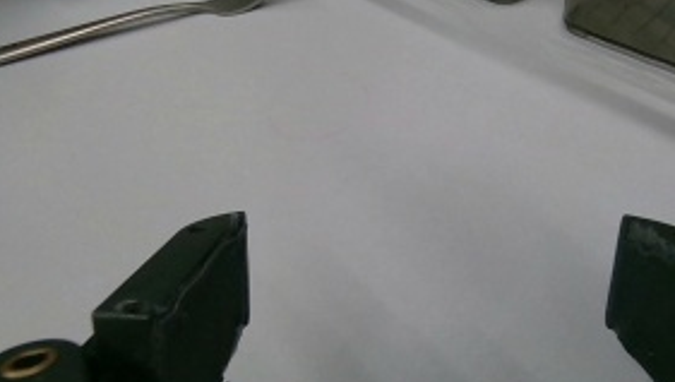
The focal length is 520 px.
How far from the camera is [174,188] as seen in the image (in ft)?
0.612

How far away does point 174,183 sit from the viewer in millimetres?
188

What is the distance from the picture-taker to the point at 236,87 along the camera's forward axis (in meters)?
0.217

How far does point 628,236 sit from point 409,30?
15.6 centimetres

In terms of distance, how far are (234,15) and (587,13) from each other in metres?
0.157

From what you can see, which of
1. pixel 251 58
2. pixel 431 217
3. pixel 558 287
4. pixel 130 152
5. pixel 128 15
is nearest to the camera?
pixel 558 287

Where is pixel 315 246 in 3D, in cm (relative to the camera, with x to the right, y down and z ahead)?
(-0.6, 1.7, 15.8)

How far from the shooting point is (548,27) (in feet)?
0.665

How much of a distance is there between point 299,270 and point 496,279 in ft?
0.184

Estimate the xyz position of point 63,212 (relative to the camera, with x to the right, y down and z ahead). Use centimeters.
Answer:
(-9.6, 0.8, 19.0)

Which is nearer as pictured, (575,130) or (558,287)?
(558,287)

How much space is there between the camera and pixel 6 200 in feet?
0.658

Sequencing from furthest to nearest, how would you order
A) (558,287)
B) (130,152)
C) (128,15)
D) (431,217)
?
(128,15)
(130,152)
(431,217)
(558,287)

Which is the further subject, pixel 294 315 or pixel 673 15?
pixel 673 15

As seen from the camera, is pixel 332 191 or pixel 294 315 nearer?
pixel 294 315

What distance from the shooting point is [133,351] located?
6.4cm

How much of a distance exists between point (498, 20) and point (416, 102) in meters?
0.058

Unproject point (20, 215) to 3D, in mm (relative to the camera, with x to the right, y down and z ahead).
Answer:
(-112, 9, 194)

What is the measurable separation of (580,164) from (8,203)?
7.88 inches

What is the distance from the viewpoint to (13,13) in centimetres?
30.2

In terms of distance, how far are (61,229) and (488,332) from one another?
5.74 inches

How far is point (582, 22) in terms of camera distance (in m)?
0.194

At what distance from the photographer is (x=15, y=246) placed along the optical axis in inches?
7.24
